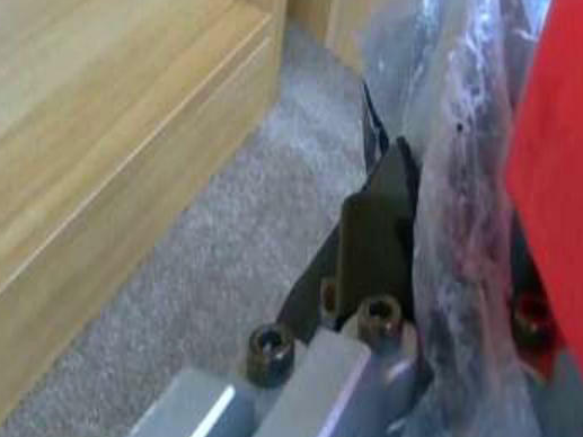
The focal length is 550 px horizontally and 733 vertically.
Need depth of the surface at 300,144 from the camera.
a. 0.853 metres b. 0.480 metres c. 0.270 metres d. 1.516 metres
=> b. 0.480 metres
Which one's nearer, the surface at 11,362 or the surface at 174,35?
a. the surface at 174,35 b. the surface at 11,362
=> b. the surface at 11,362
Find the depth of the surface at 95,26.
a. 0.217 metres b. 0.385 metres
=> b. 0.385 metres
Tell me the distance between the camera and the surface at 20,130.
a. 0.342 metres b. 0.702 metres c. 1.442 metres
=> a. 0.342 metres
does the camera sit more than 0.2 metres from the surface at 5,33
a. Yes b. No
=> a. Yes
I want to know how far the surface at 182,20 is from the camera.
a. 0.617 metres b. 0.400 metres
=> b. 0.400 metres
